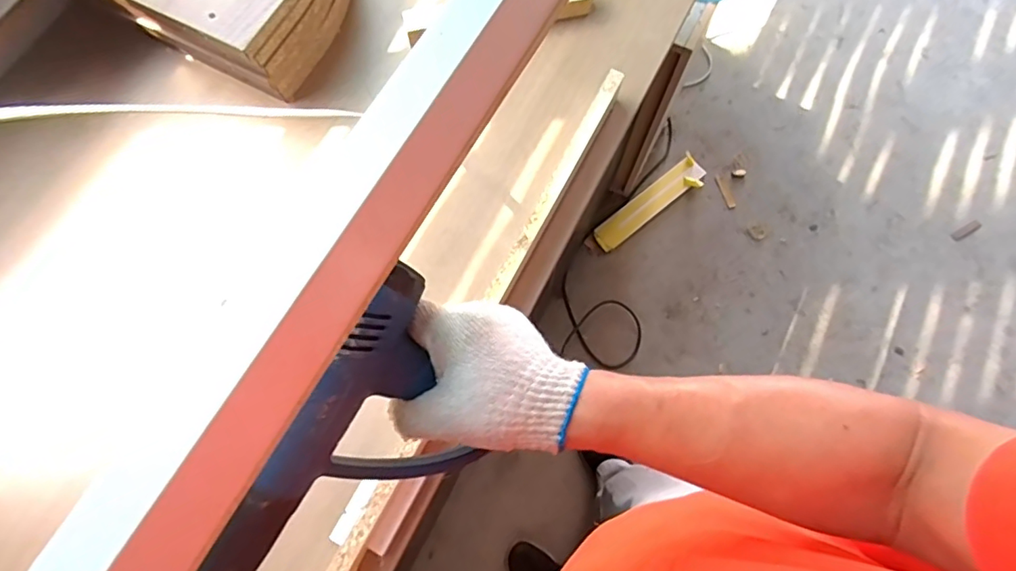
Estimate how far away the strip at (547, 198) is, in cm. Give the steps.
Edge pixels: (620, 72), (492, 299)
Actual size: about 31.0 cm
Apparent size = sqrt((620 - 492)^2 + (299 - 72)^2) = 261 px
Focal length: about 540 px
Depth = focal length * actual size / apparent size = 540 * 31.0 / 261 = 64.1 cm
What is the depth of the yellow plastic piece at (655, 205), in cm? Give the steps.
Edge pixels: (599, 247), (699, 164)
Actual size: about 37.4 cm
Apparent size = sqrt((699 - 599)^2 + (247 - 164)^2) = 130 px
Depth = focal length * actual size / apparent size = 540 * 37.4 / 130 = 155.4 cm
